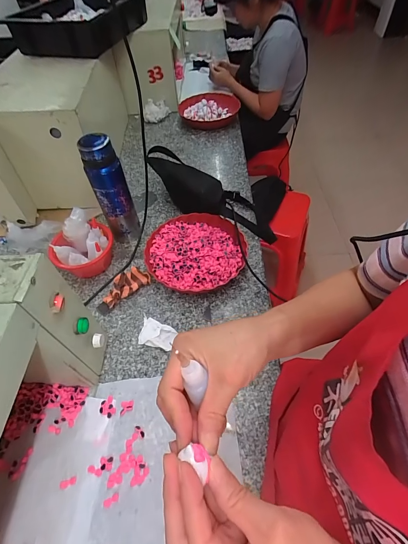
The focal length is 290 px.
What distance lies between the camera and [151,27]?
1024mm

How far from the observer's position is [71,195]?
905mm

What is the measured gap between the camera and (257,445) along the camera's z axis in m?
0.49

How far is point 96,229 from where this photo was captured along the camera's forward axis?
2.421 feet

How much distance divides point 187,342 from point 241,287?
46.7 centimetres

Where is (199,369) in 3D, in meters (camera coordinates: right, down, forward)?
(-0.003, 0.074, 0.221)

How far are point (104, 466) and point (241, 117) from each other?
130.2 centimetres

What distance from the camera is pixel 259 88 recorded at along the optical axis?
122.0 centimetres

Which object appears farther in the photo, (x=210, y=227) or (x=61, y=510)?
(x=210, y=227)

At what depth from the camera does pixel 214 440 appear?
212 millimetres

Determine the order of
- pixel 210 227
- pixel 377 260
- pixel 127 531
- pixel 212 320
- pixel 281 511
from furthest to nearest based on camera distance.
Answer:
1. pixel 210 227
2. pixel 212 320
3. pixel 127 531
4. pixel 377 260
5. pixel 281 511

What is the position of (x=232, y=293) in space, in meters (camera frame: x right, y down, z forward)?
(0.066, 0.050, 0.683)

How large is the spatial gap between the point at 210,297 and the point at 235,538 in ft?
1.63

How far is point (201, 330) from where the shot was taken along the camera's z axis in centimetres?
24.7

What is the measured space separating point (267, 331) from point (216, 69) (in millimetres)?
1357

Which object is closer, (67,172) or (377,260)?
(377,260)

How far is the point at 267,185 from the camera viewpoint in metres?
1.16

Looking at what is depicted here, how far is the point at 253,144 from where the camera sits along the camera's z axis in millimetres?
1361

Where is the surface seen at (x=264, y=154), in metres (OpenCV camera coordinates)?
(0.303, -0.586, 1.460)

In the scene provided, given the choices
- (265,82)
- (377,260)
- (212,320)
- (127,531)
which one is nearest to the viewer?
(377,260)

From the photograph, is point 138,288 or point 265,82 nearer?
point 138,288

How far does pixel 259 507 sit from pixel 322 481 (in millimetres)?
158

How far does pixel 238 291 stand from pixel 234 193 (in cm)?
32.3
